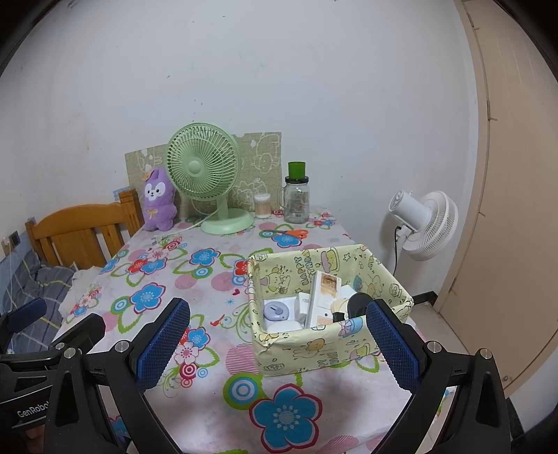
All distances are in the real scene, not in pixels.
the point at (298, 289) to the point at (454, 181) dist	104.3 cm
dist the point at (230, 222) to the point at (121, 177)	50.7 cm
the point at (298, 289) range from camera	35.5 cm
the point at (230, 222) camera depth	64.5 cm
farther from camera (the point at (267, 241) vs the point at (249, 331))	the point at (267, 241)
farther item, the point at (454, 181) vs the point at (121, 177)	the point at (454, 181)
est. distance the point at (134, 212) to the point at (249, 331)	67.0 cm
